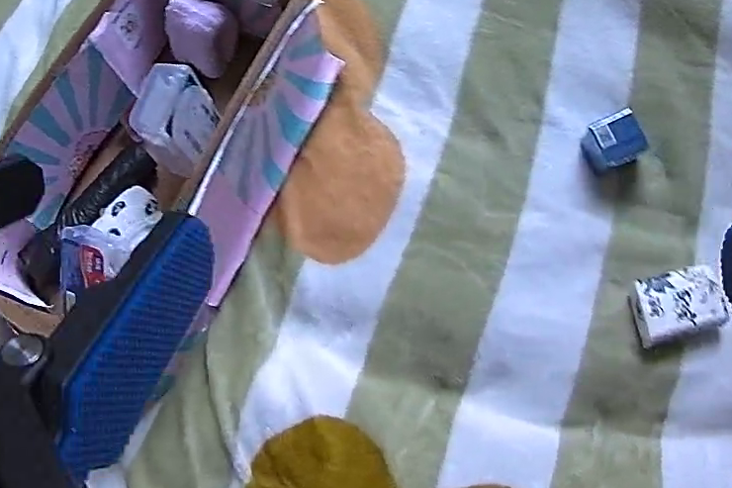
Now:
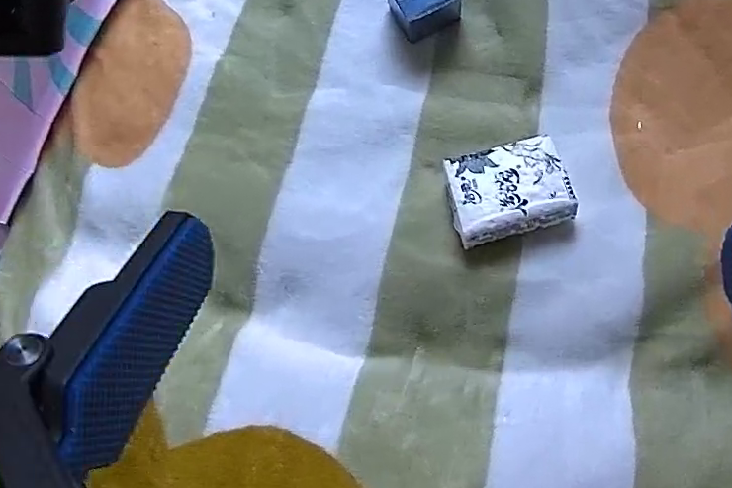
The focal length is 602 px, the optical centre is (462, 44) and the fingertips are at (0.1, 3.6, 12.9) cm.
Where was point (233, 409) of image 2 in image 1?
[459, 472]
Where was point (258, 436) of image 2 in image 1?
out of view
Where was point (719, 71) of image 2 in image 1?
out of view
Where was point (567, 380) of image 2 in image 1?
[707, 444]
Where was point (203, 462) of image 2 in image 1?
out of view
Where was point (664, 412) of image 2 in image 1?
out of view
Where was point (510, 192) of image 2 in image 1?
[684, 308]
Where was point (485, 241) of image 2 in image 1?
[661, 343]
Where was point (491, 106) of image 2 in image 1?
[660, 236]
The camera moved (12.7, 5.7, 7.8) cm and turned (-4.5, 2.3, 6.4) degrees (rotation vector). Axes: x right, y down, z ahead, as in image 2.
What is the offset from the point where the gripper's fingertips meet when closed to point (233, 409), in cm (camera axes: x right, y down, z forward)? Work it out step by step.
In image 1: (459, 472)
Lens distortion: too large to triangulate
Estimated depth ≈ 24.4 cm
Right of the camera ≈ -11.4 cm
Down from the camera ≈ 18.1 cm
From the fingertips = (right, down, depth) - fingertips = (-11.4, 18.1, 24.4) - (0.1, 3.6, 12.9) = (-11.5, 14.5, 11.5) cm
Between the fingers? no
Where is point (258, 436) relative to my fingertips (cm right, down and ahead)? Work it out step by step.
In image 1: out of view, so can't triangulate
Estimated depth ≈ 23.4 cm
Right of the camera ≈ -9.9 cm
Down from the camera ≈ 18.9 cm
From the fingertips = (right, down, depth) - fingertips = (-9.9, 18.9, 23.4) - (0.1, 3.6, 12.9) = (-10.0, 15.3, 10.5) cm
Between the fingers? no
